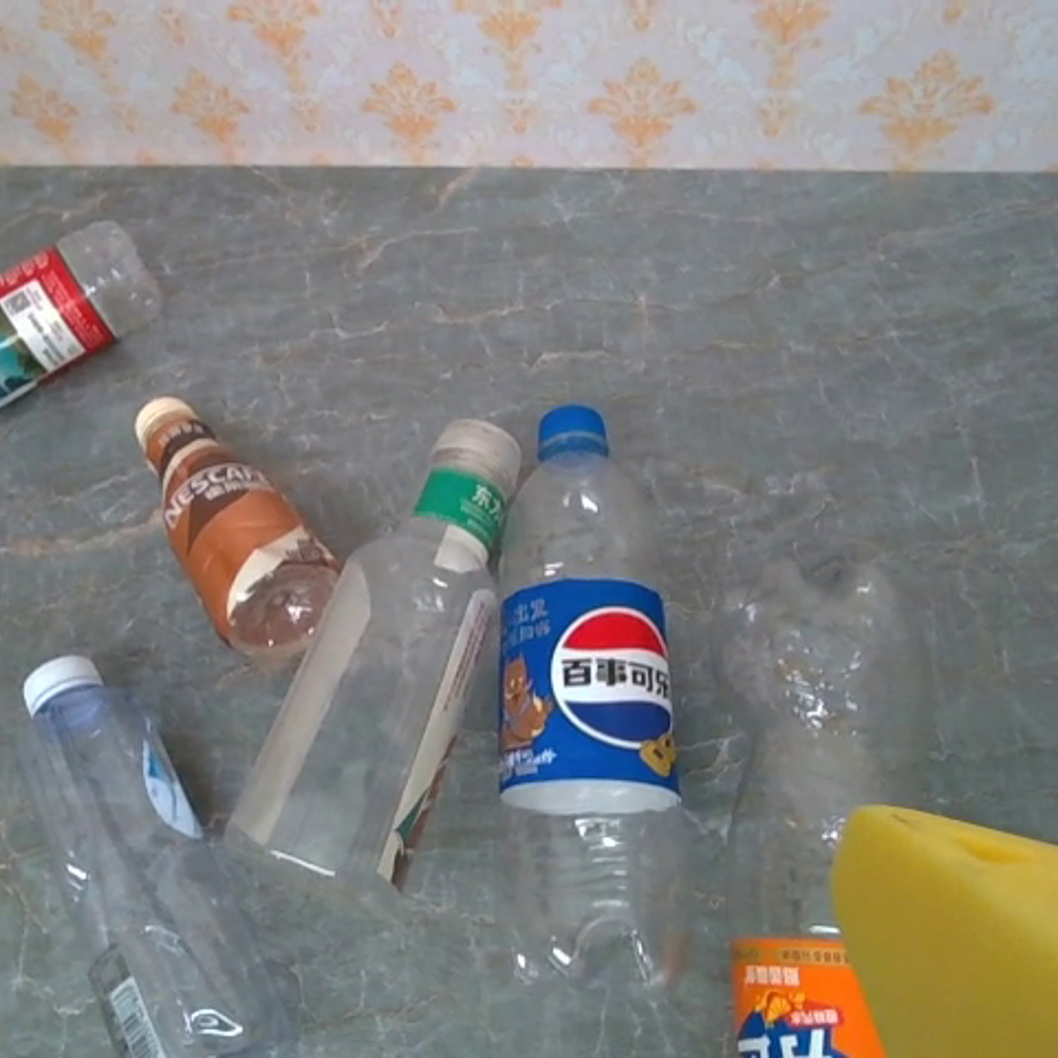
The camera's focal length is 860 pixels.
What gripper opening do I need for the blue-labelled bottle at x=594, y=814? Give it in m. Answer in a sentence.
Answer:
The span of the blue-labelled bottle at x=594, y=814 from edge to edge is 0.061 meters.
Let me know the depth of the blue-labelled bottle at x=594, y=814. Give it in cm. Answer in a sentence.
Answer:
The blue-labelled bottle at x=594, y=814 is at a depth of 28.5 centimeters.
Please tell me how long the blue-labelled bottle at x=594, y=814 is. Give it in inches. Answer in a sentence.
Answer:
The physical length of the blue-labelled bottle at x=594, y=814 comes to roughly 8.7 inches.
